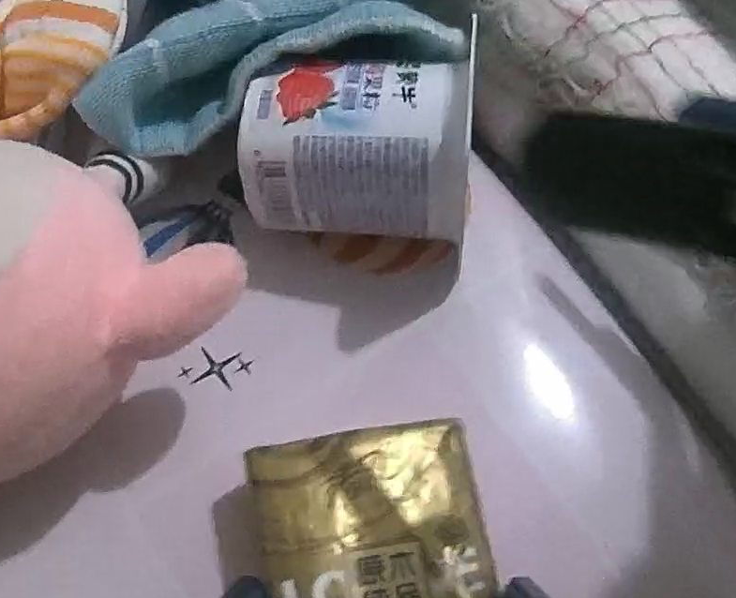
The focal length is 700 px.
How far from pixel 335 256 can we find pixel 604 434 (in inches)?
3.89

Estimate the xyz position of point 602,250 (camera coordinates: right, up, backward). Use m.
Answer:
(0.079, 0.018, -0.232)

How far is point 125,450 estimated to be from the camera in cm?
18.1

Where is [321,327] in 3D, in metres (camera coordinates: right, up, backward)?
(-0.014, -0.008, -0.208)

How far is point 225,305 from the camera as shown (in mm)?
146

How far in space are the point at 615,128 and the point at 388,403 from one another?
0.348 ft

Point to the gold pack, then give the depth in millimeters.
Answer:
[379,588], 132 millimeters

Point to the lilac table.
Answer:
(566, 372)

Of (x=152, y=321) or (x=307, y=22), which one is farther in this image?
(x=307, y=22)

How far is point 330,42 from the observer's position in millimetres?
195

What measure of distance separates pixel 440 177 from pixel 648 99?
0.308 feet

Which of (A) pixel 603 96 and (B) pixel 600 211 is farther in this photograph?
(A) pixel 603 96

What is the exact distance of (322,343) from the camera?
0.205 m

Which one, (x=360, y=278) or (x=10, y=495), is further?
(x=360, y=278)

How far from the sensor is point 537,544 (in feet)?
0.611

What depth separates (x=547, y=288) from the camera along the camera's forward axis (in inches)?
8.93

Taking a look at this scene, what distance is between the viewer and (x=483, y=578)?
13.5cm

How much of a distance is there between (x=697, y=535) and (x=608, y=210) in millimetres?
126

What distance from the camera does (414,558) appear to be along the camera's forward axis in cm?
13.5
